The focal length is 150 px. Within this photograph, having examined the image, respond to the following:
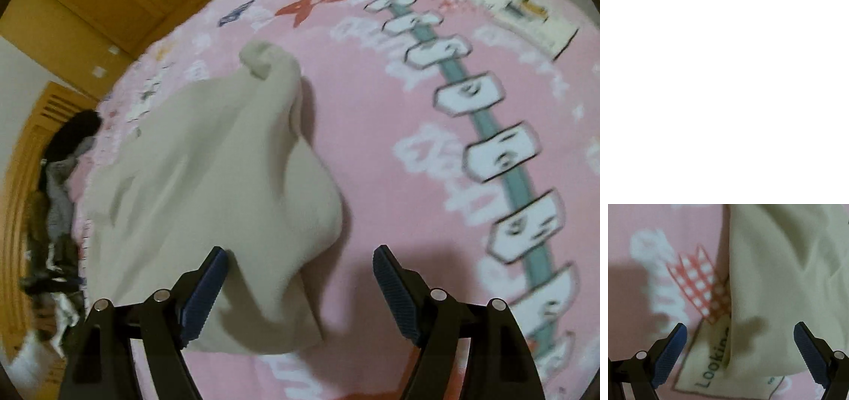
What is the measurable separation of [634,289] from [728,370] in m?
0.151

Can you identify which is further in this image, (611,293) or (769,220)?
(769,220)

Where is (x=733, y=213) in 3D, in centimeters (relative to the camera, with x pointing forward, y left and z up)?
(16.4, -0.5, 10.9)

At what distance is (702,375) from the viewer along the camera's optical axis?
0.603 feet

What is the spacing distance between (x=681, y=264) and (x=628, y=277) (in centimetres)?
6.4

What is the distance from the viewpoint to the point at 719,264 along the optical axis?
0.180 m

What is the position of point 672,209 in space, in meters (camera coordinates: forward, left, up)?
(0.147, 0.070, 0.108)

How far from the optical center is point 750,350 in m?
0.179

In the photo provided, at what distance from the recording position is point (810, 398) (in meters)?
0.289

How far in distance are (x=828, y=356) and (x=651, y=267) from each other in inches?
6.96

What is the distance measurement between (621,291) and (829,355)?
0.633ft

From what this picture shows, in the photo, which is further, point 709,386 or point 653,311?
point 709,386

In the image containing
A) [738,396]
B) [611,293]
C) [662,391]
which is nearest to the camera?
[611,293]

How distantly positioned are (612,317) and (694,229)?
143 millimetres

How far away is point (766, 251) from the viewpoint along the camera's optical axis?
17.1cm

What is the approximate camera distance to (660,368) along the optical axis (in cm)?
7.4

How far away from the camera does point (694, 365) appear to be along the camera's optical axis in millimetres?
179

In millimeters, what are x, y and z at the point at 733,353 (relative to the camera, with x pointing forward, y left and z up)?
(179, -6, -64)

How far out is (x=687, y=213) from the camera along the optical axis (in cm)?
15.5

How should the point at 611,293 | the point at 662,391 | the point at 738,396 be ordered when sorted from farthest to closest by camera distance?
the point at 738,396 > the point at 662,391 > the point at 611,293

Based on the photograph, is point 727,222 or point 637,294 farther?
point 727,222

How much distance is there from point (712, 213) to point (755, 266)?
89mm

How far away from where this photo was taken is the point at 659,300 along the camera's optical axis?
0.157 meters
